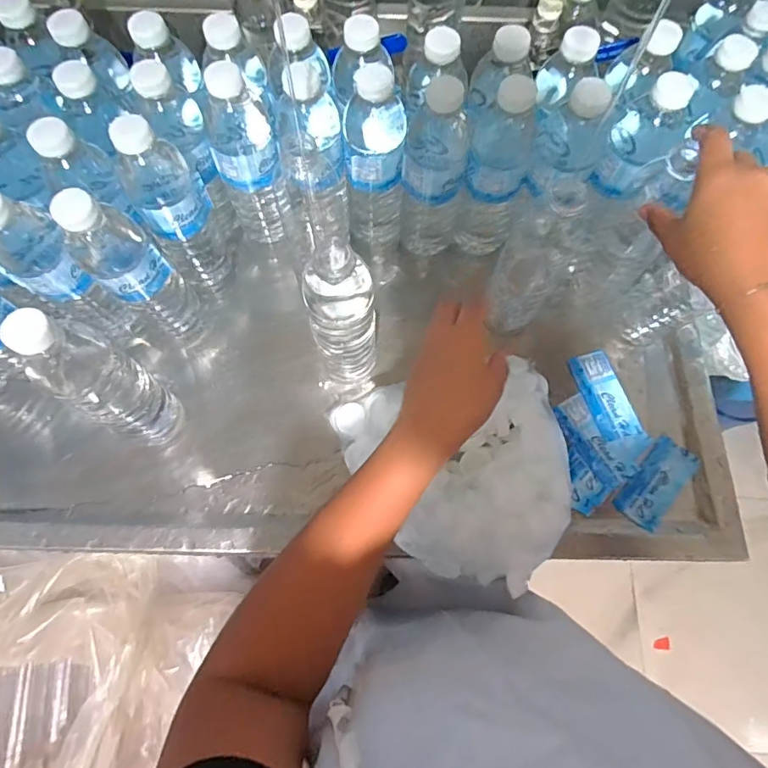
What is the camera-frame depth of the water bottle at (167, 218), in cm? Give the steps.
Edge pixels: (120, 116), (221, 301)
Actual size across the view ≈ 21.0 cm
Size in pixels = √((221 - 120)² + (301 - 116)²) = 211 px
Focal length ≈ 500 px
Distance = focal length · actual size / size in pixels = 500 · 21.0 / 211 = 49.8 cm
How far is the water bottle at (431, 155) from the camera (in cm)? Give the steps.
Edge pixels: (445, 74), (424, 258)
Actual size across the view ≈ 18.7 cm
Size in pixels = √((445 - 424)² + (258 - 74)²) = 185 px
Distance = focal length · actual size / size in pixels = 500 · 18.7 / 185 = 50.5 cm
